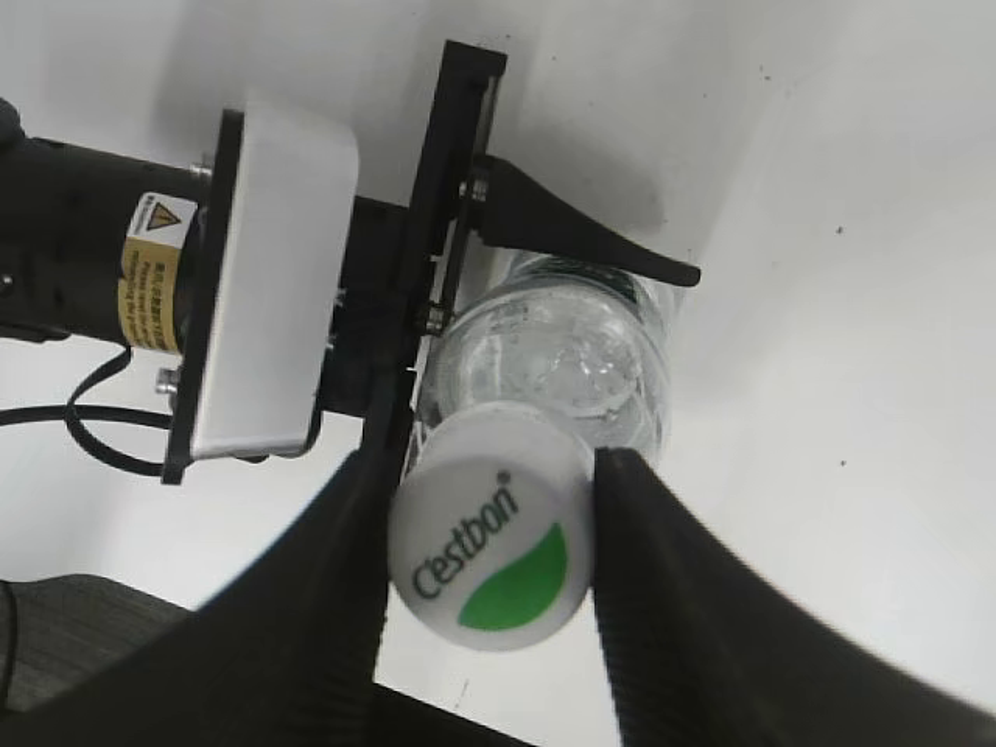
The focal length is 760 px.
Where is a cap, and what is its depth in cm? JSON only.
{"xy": [494, 539], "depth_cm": 10.5}
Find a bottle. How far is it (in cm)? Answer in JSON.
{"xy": [568, 358], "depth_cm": 15.6}
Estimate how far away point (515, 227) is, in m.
0.217
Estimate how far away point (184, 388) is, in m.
0.149
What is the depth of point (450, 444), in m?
0.109
